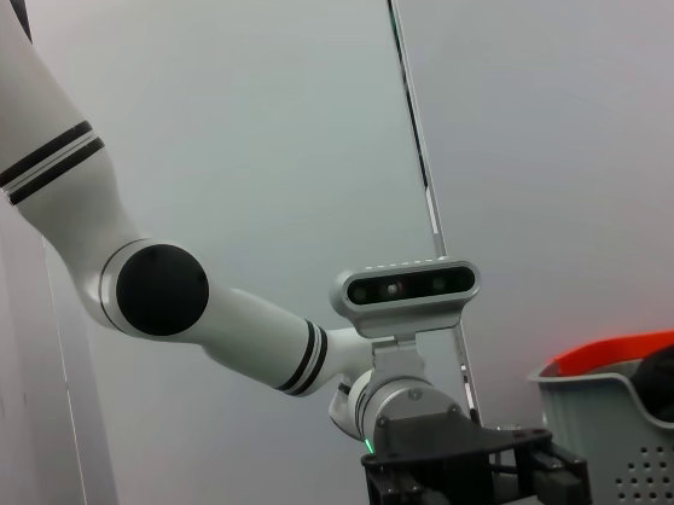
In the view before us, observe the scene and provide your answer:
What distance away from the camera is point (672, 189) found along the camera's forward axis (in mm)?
724

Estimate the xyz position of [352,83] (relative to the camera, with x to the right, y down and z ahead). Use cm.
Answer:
(1.5, -17.1, 74.5)

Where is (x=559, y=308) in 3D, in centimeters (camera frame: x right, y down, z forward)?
(21.8, 5.5, 72.0)

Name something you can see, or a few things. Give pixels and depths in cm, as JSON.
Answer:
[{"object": "storage box", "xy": [654, 450], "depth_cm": 48.3}]

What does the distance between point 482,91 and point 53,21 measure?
48.3 cm

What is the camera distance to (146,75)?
2.620 feet

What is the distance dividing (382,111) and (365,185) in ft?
0.25

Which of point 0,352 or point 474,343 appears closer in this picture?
point 474,343

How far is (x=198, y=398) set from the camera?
770mm

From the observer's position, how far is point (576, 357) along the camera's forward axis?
0.67 metres

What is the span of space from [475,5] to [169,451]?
0.56 meters

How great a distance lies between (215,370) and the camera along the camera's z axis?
76.9 cm

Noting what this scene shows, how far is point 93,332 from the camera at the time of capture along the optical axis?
81.2 centimetres

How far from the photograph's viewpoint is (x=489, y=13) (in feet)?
2.42

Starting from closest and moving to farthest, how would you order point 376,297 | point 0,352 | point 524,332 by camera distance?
point 376,297
point 524,332
point 0,352

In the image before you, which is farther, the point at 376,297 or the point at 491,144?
the point at 491,144

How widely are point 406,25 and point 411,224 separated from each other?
200mm

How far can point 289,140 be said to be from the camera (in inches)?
29.75
